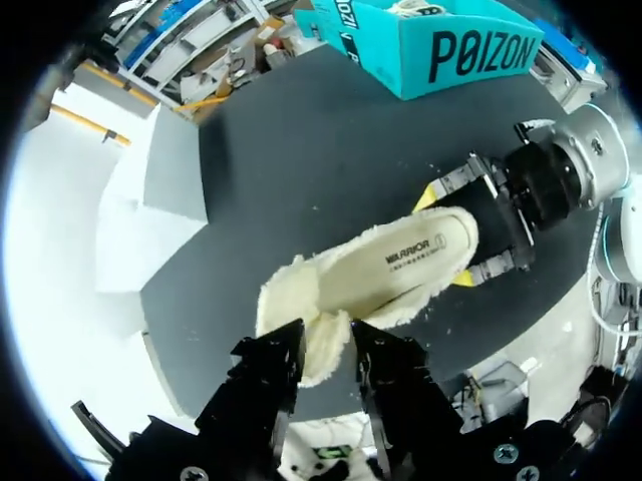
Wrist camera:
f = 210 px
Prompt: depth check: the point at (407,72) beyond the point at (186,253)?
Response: no

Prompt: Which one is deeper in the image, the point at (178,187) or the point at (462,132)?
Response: the point at (178,187)

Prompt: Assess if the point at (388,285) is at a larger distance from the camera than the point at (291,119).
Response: no

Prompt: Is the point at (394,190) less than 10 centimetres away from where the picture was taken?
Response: no

